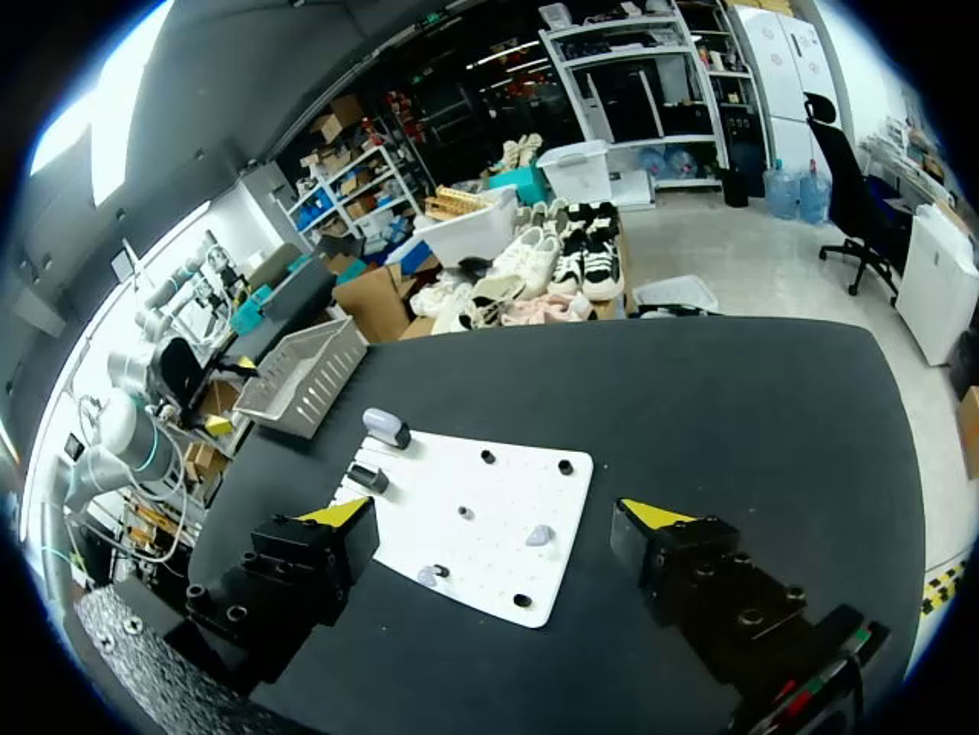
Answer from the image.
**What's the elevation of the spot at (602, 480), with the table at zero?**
0 mm

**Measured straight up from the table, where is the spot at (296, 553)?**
219 mm

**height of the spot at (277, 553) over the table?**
221 mm

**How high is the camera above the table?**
266 mm

